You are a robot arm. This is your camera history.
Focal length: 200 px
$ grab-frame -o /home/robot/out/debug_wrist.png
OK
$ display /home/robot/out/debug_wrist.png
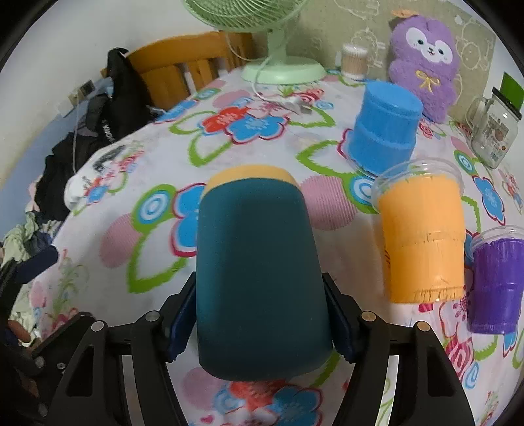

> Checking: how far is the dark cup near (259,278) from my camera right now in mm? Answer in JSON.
{"answer_mm": 79}
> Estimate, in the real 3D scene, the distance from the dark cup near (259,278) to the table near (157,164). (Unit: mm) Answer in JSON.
{"answer_mm": 206}
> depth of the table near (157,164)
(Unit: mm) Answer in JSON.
{"answer_mm": 214}
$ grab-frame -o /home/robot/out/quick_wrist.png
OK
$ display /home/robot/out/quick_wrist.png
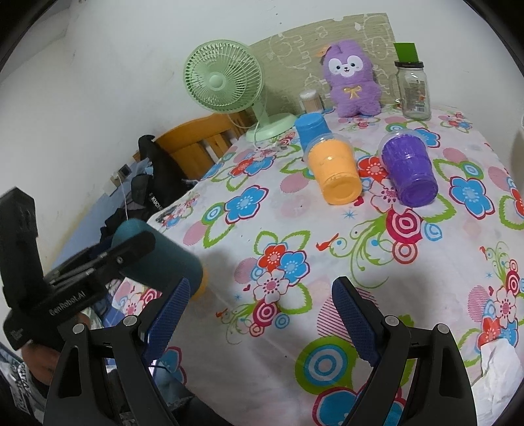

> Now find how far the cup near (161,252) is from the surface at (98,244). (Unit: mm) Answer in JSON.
{"answer_mm": 84}
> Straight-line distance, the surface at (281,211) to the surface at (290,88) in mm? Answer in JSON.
{"answer_mm": 481}
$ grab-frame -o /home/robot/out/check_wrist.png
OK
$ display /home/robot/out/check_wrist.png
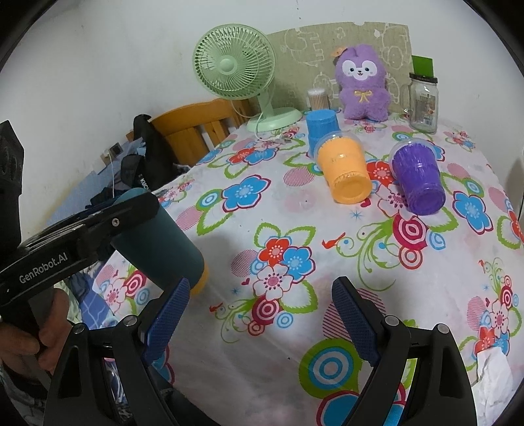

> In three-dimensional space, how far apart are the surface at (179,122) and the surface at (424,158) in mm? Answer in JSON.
{"answer_mm": 939}
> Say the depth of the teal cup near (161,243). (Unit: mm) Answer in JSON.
{"answer_mm": 142}
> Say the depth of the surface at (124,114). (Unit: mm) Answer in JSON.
{"answer_mm": 950}
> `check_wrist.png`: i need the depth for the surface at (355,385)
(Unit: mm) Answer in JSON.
{"answer_mm": 110}
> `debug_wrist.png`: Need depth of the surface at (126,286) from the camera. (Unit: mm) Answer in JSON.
{"answer_mm": 141}
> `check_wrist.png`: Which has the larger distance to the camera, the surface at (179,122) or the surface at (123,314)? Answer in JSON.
{"answer": "surface at (179,122)"}
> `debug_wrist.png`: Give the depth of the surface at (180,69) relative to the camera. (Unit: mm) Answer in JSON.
{"answer_mm": 512}
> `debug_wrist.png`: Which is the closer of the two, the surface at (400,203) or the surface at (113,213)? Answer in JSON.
{"answer": "surface at (400,203)"}
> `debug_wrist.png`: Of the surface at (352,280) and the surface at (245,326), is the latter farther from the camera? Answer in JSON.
{"answer": false}
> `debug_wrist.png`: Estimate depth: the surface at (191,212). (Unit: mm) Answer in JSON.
{"answer_mm": 171}
